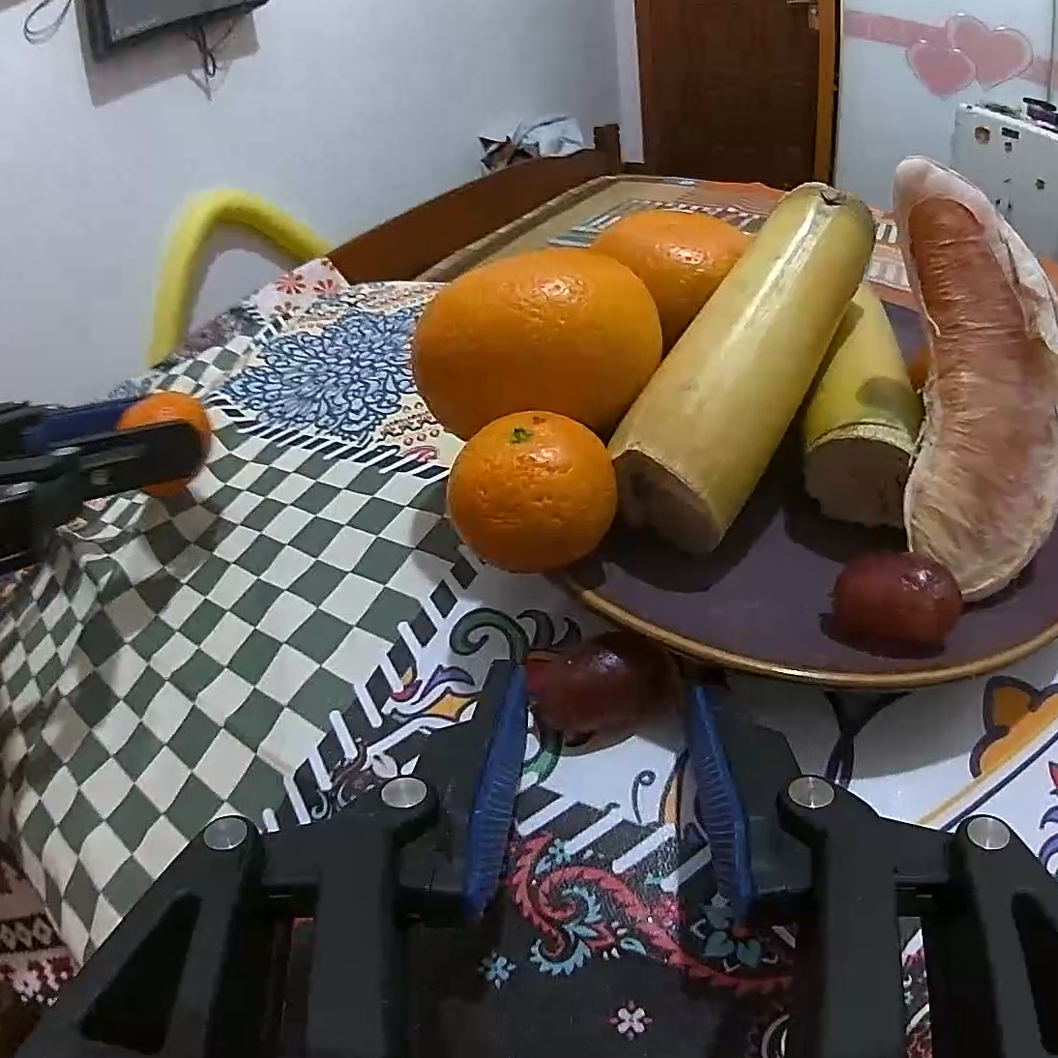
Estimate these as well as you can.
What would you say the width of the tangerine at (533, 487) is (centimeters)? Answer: Roughly 3.3 centimeters.
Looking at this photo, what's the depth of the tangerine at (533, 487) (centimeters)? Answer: It's roughly 10.8 centimeters from the lens.
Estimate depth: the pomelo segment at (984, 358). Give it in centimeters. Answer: About 11.1 centimeters.
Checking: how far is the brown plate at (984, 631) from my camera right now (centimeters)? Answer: The camera is 10.7 centimeters from the brown plate at (984, 631).
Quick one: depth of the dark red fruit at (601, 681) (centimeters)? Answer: Looks like 11.8 centimeters.
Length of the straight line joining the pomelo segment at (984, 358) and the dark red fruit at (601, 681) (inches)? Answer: It's about 4.4 inches.
